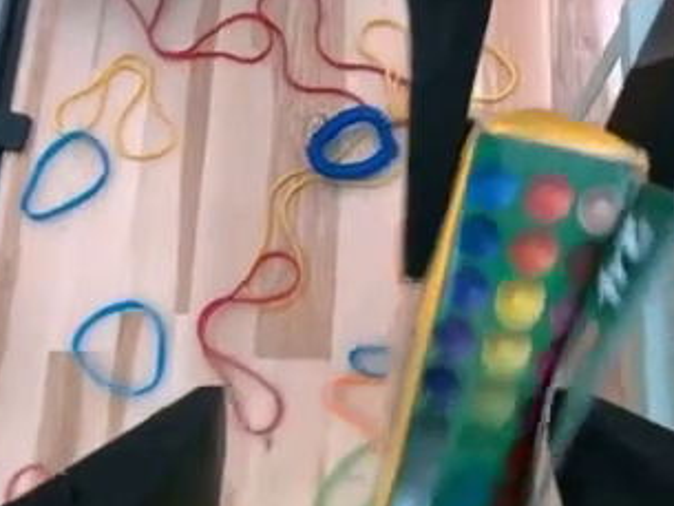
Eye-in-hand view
Need the farther of the packet at pixel (509, 312) and the spot at pixel (337, 405) from the camera.

the spot at pixel (337, 405)

Is the spot at pixel (356, 5) in excess of 700 mm from the lens?

no

Find the distance between the spot at pixel (445, 140) and the camera.

123 mm

